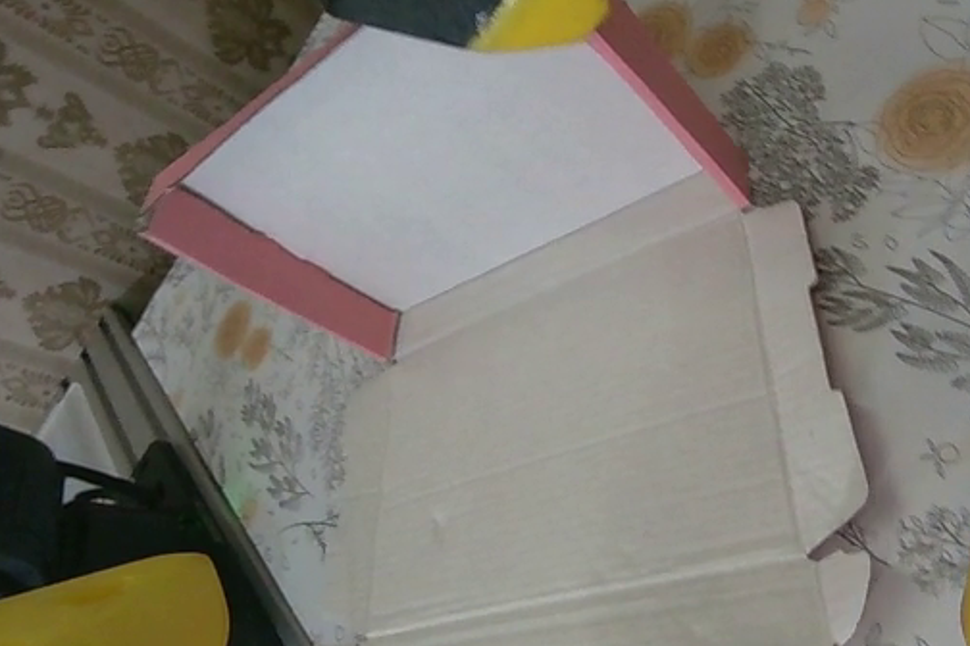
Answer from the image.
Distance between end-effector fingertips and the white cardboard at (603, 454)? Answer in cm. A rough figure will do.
18 cm

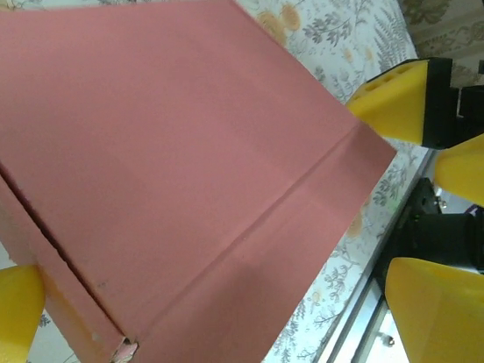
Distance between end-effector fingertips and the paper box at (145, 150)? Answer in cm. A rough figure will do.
5 cm

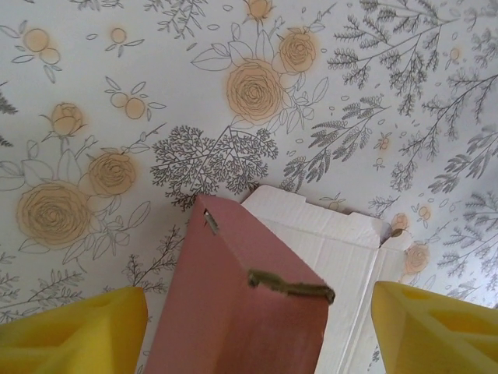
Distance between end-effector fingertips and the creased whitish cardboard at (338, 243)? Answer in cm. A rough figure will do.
16 cm

